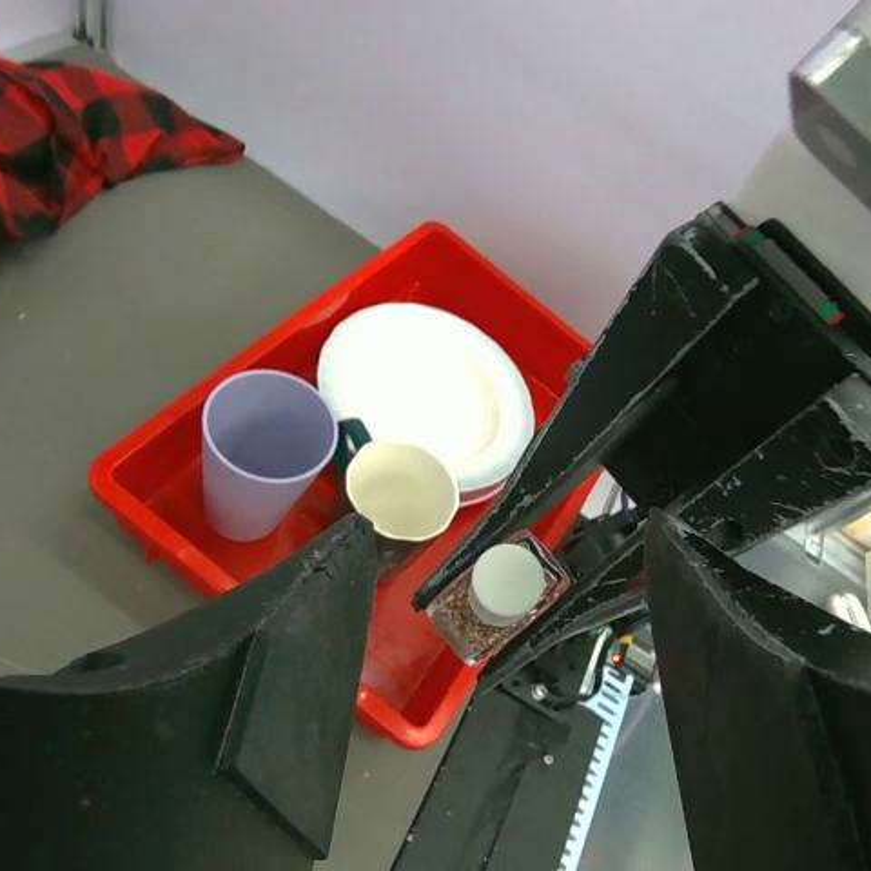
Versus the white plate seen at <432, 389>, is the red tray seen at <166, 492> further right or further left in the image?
left
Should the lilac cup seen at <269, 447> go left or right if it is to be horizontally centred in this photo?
right
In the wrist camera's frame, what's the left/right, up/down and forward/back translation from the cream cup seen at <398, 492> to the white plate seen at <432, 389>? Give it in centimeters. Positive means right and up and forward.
(+0.8, +8.6, +17.5)
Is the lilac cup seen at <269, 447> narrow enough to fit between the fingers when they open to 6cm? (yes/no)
no
